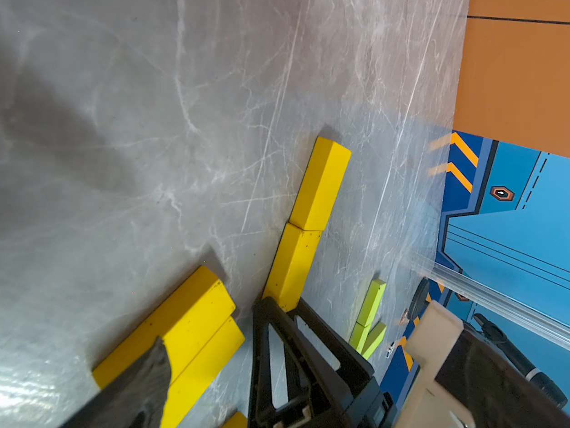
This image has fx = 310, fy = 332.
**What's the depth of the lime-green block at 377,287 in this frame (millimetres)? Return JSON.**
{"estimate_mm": 432}

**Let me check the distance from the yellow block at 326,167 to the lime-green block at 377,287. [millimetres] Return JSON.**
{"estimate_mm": 277}

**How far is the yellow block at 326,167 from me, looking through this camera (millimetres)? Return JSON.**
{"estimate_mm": 208}

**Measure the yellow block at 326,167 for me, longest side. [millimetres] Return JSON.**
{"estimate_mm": 60}

